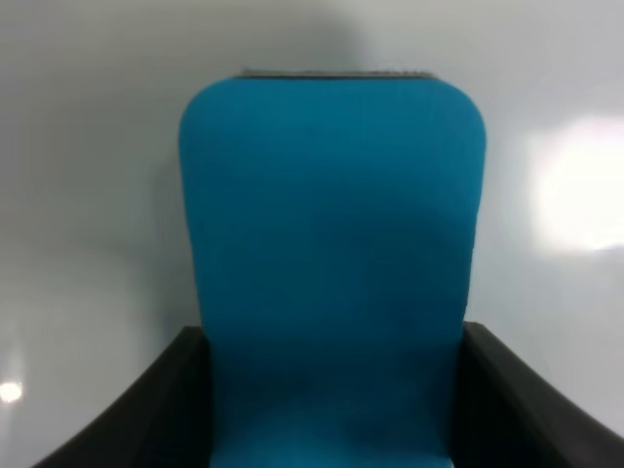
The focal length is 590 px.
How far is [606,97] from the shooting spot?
0.523ft

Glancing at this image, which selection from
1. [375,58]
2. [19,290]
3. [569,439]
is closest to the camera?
[569,439]

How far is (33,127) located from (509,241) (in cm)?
14.3

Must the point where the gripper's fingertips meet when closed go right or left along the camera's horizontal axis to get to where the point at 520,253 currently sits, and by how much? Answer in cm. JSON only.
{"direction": "right", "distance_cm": 5.7}

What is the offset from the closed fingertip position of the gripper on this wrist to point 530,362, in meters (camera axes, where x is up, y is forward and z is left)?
(-0.008, 0.065, -0.064)

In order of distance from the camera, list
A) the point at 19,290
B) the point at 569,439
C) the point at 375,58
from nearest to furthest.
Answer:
1. the point at 569,439
2. the point at 375,58
3. the point at 19,290

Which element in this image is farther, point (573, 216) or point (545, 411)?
point (573, 216)

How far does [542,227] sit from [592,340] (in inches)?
1.61

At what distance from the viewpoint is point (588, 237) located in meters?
0.172

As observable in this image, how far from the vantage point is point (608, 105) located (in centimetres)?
16.0

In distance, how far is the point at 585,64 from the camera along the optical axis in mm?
157

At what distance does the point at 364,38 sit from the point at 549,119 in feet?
0.181

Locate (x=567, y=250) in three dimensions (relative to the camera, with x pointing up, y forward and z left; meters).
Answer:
(-0.004, 0.174, -0.076)

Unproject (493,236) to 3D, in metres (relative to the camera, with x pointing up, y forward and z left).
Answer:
(0.000, 0.173, -0.054)

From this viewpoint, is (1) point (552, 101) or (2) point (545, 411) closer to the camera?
(2) point (545, 411)

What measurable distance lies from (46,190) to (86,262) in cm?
2.5

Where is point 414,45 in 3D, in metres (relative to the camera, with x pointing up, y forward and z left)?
(0.051, 0.158, -0.028)

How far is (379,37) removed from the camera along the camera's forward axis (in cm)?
15.8

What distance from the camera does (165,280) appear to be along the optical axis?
18.4 centimetres

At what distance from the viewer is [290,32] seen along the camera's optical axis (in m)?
0.159

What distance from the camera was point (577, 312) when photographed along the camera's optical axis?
0.589 ft

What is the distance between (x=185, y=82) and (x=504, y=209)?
3.84 inches

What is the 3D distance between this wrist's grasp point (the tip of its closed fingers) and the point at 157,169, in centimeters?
8.9

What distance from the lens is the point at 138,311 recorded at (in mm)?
189

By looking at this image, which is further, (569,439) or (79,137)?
(79,137)

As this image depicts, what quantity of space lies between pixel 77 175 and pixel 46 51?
0.035 m
